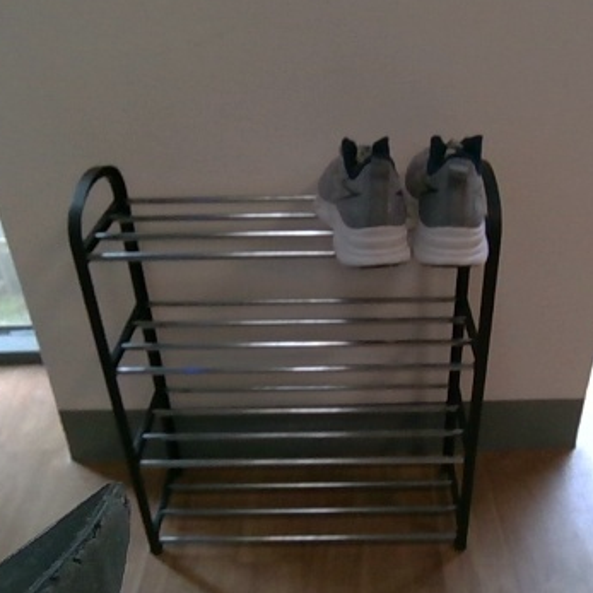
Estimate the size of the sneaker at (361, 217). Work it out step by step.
True size ≈ 14.0 cm
Endpoints: (355, 143), (365, 266)
Size in pixels = √((365 - 355)² + (266 - 143)²) = 123 px
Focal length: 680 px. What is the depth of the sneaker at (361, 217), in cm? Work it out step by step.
Depth = focal length × true size / size in pixels = 680 × 14.0 / 123 = 77.4 cm
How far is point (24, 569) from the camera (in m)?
0.079
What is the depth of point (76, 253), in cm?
74.6
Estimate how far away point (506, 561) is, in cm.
101.2
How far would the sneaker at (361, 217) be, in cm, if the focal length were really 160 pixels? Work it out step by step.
Depth = focal length × true size / size in pixels = 160 × 14.0 / 123 = 18.2 cm
